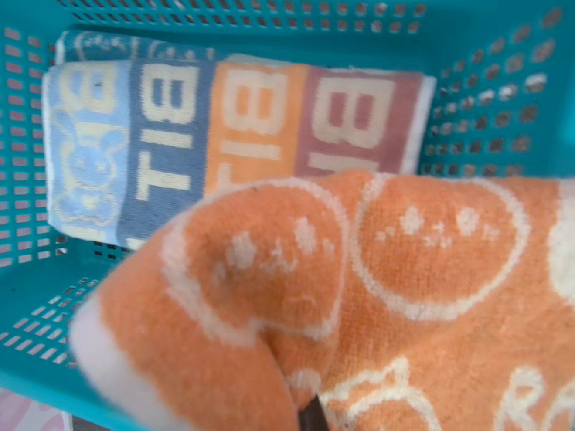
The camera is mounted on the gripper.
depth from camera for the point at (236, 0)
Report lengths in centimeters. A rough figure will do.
about 19 cm
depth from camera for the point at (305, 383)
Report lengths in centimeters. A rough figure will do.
about 8 cm
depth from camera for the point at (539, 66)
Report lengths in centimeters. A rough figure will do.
about 11 cm
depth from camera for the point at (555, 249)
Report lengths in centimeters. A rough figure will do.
about 9 cm
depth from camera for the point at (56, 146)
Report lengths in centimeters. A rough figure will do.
about 21 cm
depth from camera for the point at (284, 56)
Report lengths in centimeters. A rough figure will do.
about 21 cm
